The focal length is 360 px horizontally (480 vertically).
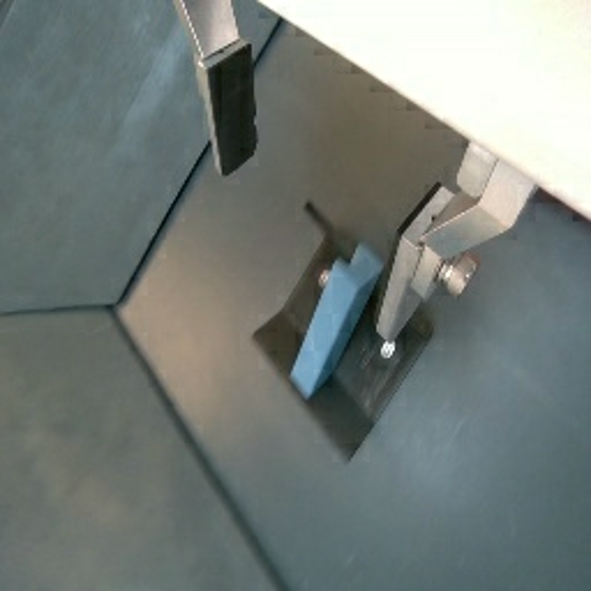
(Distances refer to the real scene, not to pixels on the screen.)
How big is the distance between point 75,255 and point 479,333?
16.88 inches

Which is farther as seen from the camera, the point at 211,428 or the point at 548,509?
the point at 211,428

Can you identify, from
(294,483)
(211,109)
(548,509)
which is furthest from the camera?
(294,483)

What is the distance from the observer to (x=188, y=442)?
38.9 cm

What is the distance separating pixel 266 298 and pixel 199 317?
0.08 m

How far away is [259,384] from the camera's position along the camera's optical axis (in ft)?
1.21

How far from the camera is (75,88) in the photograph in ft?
1.21

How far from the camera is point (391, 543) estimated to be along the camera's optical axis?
310mm

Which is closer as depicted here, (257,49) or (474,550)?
(474,550)

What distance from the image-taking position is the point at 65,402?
380mm

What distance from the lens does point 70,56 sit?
0.36 metres

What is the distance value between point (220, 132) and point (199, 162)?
289 mm

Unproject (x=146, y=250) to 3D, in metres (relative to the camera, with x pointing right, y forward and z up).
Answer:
(-0.171, 0.433, 0.041)

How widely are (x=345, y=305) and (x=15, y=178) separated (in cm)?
37.0

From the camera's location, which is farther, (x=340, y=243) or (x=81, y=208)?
(x=81, y=208)

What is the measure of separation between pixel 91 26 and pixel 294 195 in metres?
0.24

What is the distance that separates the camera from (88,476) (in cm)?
34.9

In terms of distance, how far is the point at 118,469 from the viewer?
0.36 m

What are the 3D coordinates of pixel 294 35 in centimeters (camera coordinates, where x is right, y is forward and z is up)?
(0.6, 39.2, 21.4)

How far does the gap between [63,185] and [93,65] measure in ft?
0.34

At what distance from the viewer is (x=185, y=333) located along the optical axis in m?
0.41

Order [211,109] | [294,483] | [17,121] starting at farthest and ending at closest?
[17,121]
[294,483]
[211,109]

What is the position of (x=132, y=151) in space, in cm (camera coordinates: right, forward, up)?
(-17.3, 39.7, 12.0)
